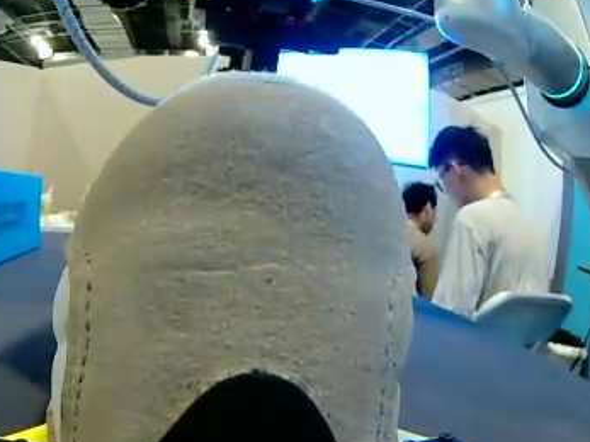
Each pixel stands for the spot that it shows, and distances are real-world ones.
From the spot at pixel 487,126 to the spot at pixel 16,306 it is 319.7 cm.
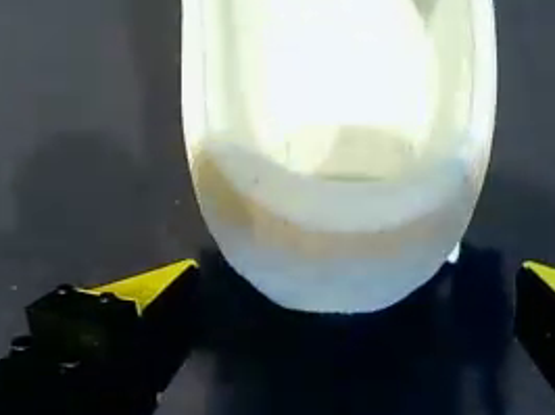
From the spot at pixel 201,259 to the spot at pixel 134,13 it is 12.9 cm.
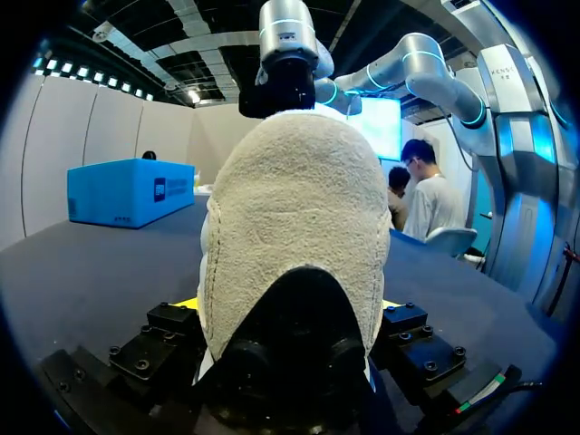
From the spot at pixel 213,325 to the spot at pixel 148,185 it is 40.0 cm.
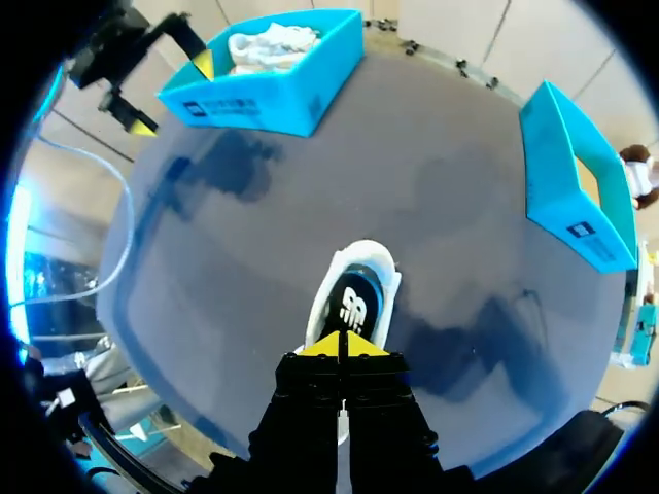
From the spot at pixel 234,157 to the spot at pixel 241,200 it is 9.6 cm.
